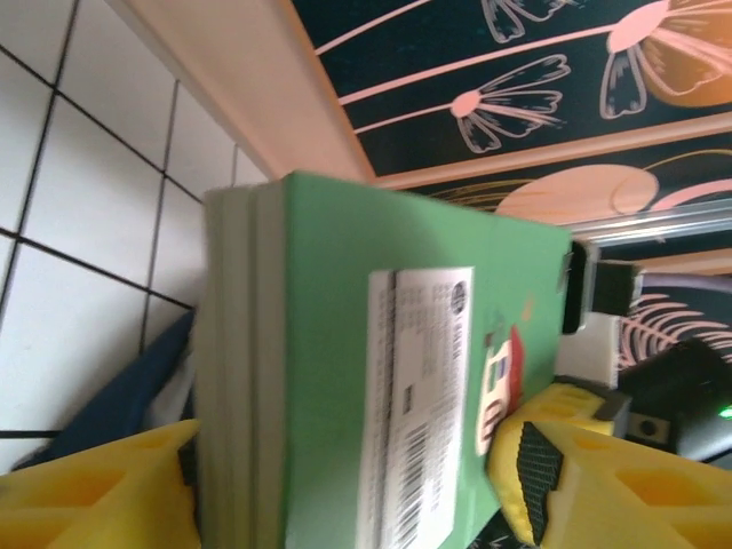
Between the spot at pixel [551, 149] and the spot at pixel [566, 82], the object deeper in the scene is the spot at pixel [551, 149].
Between the spot at pixel [491, 203] and the spot at pixel [428, 468], the one closer to the camera is the spot at pixel [428, 468].
The distance between the lens and the spot at pixel [444, 161] is 24.3 in.
The depth of the spot at pixel [591, 296] is 7.7 in.
The camera is separated from the spot at pixel [150, 507] by 2.7 in.
The estimated distance from the spot at pixel [551, 149] to the spot at pixel [491, 203] is 5.9 in.
The distance of the spot at pixel [428, 468] from the spot at pixel [566, 82] is about 20.0 in.
A string stretched from the spot at pixel [591, 296] to the spot at pixel [150, 507] would measure 7.3 in.
